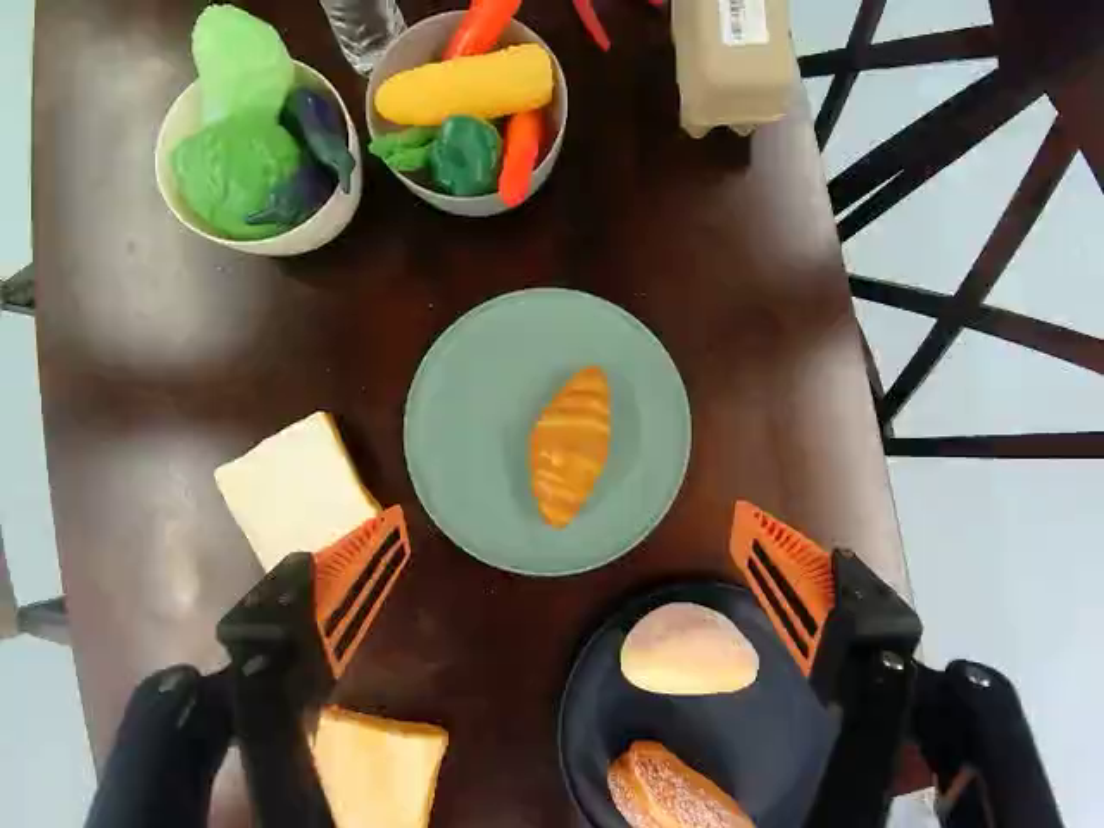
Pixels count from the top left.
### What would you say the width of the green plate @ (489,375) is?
258 millimetres

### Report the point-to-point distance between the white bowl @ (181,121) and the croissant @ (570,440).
419 millimetres

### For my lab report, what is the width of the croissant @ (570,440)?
65 millimetres

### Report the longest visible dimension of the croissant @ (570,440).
124 millimetres

